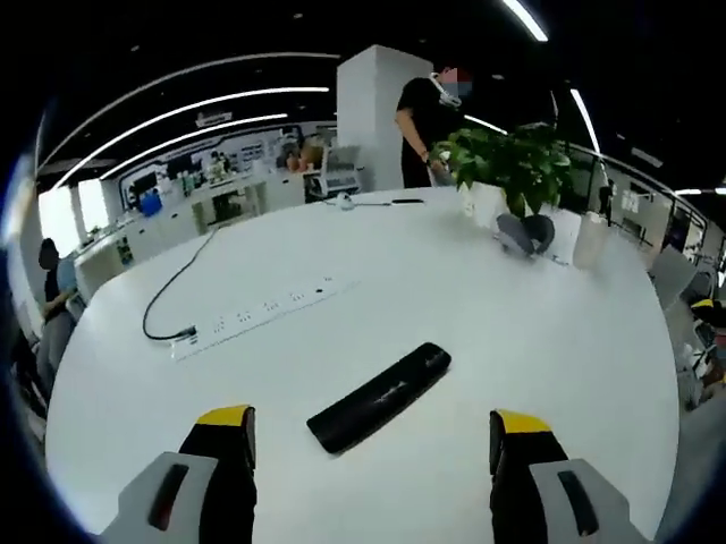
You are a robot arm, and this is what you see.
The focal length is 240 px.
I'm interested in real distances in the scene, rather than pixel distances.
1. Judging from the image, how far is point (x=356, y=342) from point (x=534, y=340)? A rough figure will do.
0.23m.
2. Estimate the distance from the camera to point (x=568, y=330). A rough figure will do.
0.27m.
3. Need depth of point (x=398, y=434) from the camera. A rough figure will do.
0.18m.
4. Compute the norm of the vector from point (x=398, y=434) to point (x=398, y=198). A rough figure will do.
0.86m.
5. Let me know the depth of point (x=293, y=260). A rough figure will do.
0.45m.
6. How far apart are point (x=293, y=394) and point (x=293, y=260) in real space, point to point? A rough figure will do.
0.30m.
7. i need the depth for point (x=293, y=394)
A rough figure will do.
0.21m.
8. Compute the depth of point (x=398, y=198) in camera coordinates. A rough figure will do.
0.89m.
